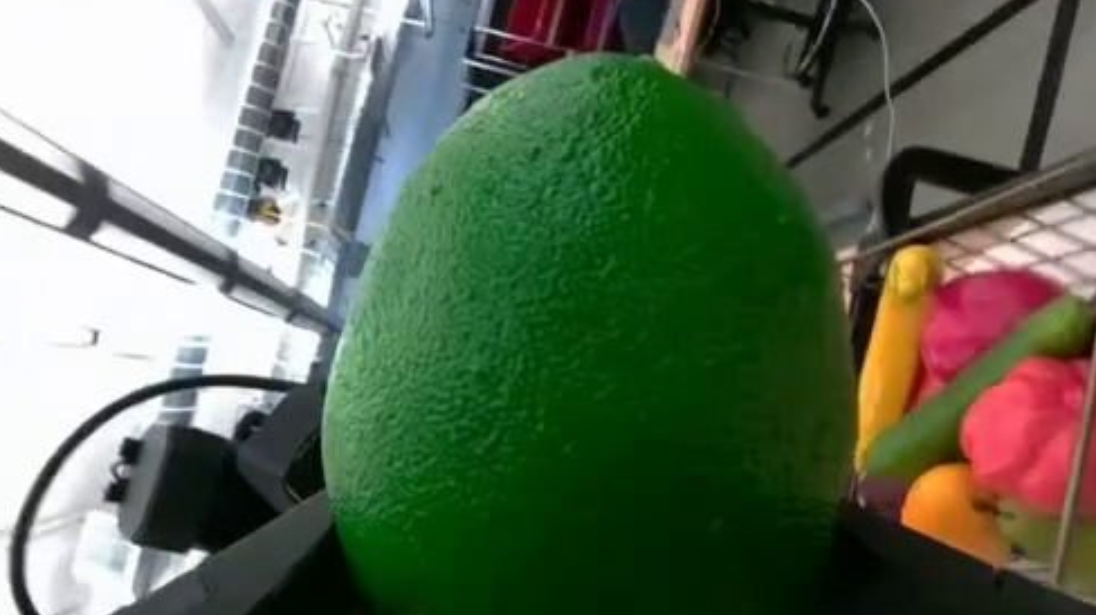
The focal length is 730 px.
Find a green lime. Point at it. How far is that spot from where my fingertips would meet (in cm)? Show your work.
Where the fingertips would meet: pixel (562, 505), depth ≈ 10.9 cm
Green lime: pixel (591, 389), depth ≈ 7.1 cm
Forward = object depth − fingertip depth = 7.1 − 10.9 = -3.8 cm
Right of the fingertips ≈ -0.1 cm
Down from the fingertips ≈ -1.8 cm
Distance = √(forward² + right² + down²) = √((-3.8)² + (-0.1)² + (-1.8)²) = 4.2 cm
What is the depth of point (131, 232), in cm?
220.2
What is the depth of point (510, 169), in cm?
7.4
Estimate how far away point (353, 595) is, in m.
0.092
